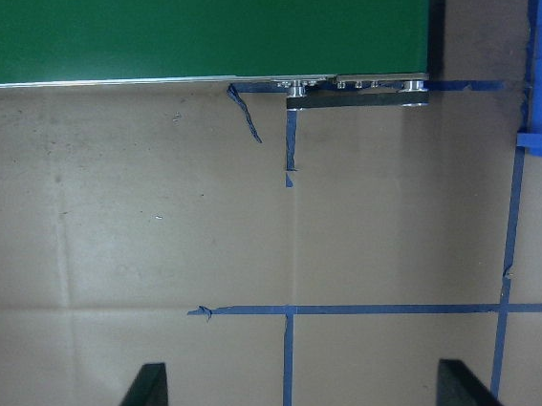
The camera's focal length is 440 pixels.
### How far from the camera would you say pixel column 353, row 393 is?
Approx. 20.0 inches.

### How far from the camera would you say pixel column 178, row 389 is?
Approx. 19.9 inches.

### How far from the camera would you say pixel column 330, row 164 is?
Approx. 18.3 inches.

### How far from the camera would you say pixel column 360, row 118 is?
Approx. 18.0 inches.

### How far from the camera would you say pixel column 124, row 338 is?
Approx. 19.5 inches.

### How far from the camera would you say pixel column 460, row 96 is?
Approx. 17.9 inches.

